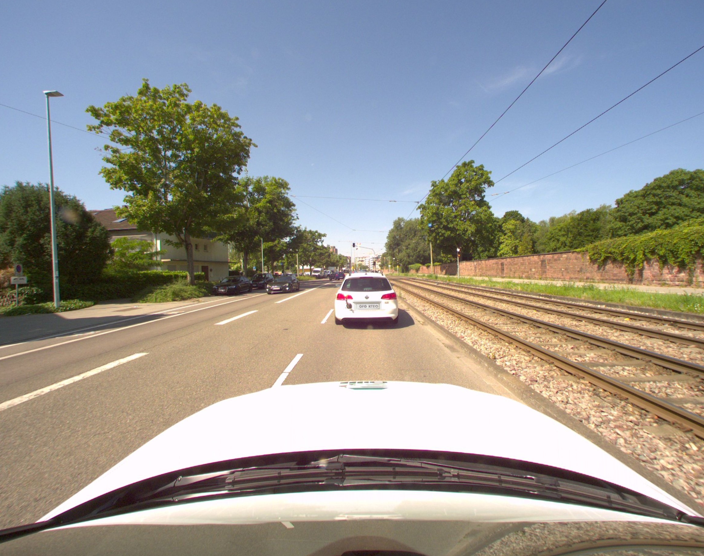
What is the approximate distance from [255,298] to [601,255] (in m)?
21.1

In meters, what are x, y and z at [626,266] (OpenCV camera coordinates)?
(14.79, -0.63, 15.55)

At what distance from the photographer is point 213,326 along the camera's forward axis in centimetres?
835

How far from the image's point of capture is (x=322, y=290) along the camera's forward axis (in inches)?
879

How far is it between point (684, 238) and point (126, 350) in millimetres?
20379

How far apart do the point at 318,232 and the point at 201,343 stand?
67.9 m

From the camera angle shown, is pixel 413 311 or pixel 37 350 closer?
pixel 37 350

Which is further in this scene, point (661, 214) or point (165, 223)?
point (661, 214)

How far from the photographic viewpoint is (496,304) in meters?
12.0

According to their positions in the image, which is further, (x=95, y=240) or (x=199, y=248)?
(x=199, y=248)

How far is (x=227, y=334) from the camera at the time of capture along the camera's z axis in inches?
282

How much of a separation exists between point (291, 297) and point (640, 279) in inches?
732

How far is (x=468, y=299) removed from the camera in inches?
560

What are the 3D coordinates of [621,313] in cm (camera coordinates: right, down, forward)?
(792, 102, 851)

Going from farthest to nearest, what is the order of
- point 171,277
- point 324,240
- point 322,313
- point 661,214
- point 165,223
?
1. point 324,240
2. point 661,214
3. point 171,277
4. point 165,223
5. point 322,313

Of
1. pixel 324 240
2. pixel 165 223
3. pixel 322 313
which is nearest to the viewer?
pixel 322 313

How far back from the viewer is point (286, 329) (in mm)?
7676

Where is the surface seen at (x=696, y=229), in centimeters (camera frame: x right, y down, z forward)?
(1491, -209, 1233)

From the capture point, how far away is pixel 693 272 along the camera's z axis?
12.6 meters

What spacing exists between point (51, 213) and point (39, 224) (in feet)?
2.63

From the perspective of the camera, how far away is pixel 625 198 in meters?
56.9

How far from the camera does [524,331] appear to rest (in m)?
7.02

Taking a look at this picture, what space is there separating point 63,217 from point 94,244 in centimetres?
183
